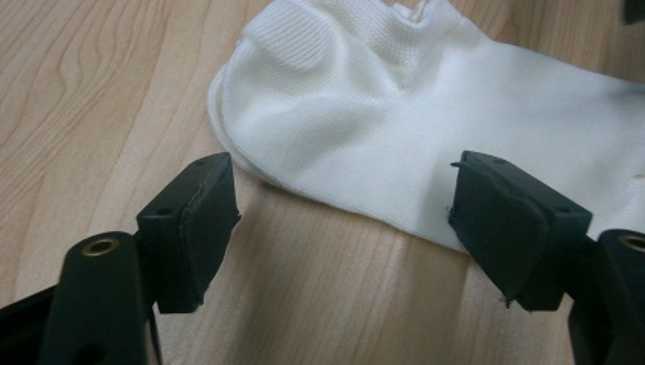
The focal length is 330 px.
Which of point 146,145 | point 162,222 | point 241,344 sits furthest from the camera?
point 146,145

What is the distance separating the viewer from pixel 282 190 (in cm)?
11.1

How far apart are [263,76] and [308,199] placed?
0.132 ft

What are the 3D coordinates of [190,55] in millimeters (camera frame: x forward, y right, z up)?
(132, -53, 51)

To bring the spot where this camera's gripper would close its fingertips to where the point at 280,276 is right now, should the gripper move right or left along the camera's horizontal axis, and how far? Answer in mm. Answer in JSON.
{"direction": "left", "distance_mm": 23}

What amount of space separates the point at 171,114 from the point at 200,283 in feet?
0.254

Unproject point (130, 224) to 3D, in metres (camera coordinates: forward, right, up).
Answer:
(0.108, -0.063, -0.014)

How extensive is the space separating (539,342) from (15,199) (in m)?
0.172

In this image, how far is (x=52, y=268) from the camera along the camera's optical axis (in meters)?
0.103

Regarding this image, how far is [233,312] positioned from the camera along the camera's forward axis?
0.098 meters

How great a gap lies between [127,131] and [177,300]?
3.18 inches

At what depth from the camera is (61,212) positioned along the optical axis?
10.9 centimetres

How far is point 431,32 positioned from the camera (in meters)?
0.109

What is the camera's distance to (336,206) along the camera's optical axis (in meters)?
0.103

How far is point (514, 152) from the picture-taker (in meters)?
0.102

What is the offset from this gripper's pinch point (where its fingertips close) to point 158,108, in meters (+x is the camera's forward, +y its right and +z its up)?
(0.012, -0.071, 0.030)

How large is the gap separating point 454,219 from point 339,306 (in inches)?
1.64

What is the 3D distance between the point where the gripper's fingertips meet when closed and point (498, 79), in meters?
0.062

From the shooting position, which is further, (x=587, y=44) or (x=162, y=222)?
(x=587, y=44)

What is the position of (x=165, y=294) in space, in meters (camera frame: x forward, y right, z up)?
(0.065, -0.031, -0.022)

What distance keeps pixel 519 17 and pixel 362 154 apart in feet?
0.328

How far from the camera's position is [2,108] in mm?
124

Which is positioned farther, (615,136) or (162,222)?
(615,136)

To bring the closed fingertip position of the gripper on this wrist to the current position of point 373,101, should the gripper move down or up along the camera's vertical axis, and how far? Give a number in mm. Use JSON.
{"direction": "up", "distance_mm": 28}

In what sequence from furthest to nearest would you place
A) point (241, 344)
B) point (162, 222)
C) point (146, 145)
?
point (146, 145)
point (241, 344)
point (162, 222)

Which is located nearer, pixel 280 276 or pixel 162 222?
pixel 162 222

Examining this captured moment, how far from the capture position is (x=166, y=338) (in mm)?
95
